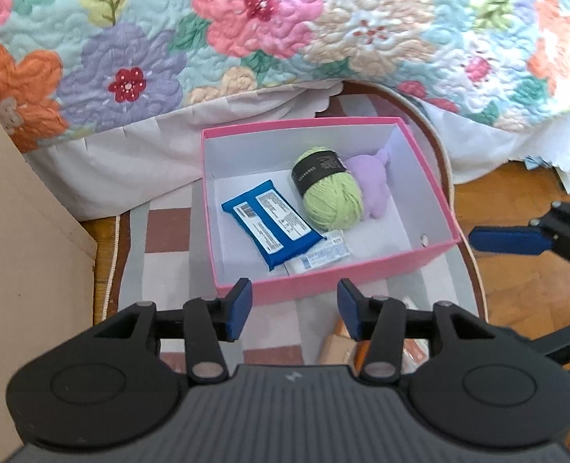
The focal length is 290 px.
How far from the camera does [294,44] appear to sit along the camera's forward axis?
30.8 cm

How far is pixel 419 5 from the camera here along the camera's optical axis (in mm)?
218

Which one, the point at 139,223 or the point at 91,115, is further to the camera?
the point at 139,223

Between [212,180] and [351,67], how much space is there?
0.812 ft

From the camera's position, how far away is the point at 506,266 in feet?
1.412

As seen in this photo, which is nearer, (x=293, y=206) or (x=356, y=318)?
(x=356, y=318)

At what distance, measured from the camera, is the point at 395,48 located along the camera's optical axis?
0.284 m

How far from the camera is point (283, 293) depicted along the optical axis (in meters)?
0.325

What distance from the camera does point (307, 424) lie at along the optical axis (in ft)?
0.155

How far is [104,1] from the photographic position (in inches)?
7.13

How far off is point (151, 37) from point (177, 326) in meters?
0.321

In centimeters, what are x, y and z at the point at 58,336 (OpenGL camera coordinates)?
(-24.8, -11.9, -23.5)

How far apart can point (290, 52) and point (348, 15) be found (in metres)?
0.094

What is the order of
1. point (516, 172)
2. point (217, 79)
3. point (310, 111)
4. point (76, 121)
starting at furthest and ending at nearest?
point (516, 172) > point (310, 111) > point (217, 79) > point (76, 121)

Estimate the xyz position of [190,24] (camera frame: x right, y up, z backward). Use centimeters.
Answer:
(-11.6, 24.6, -27.6)

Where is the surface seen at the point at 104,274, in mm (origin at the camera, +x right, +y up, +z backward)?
(-255, -63, -356)

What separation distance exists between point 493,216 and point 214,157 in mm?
523

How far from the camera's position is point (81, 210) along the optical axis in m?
0.357

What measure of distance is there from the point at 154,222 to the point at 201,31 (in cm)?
26.8

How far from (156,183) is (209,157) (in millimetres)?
95

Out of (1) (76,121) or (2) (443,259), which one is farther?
(2) (443,259)

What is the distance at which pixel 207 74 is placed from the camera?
0.336 m

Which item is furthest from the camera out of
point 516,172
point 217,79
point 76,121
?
point 516,172
